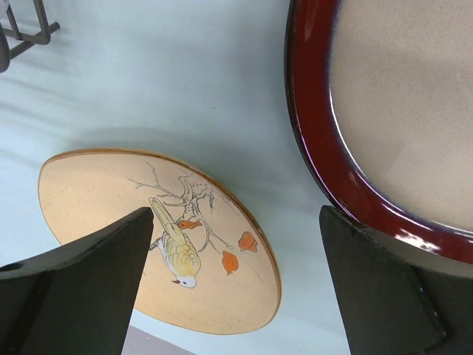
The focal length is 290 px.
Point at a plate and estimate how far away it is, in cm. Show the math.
Pixel: (214, 259)
Opposite edges: (69, 151), (266, 324)
Apparent size = √((266 - 69)² + (324 - 151)²) = 262 px
True size ≈ 19.5 cm
Depth = focal length · true size / apparent size = 290 · 19.5 / 262 = 21.6 cm
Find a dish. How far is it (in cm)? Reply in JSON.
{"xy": [392, 111], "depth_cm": 12.4}
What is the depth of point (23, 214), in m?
0.30
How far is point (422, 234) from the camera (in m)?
0.15
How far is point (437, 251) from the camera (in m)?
0.15
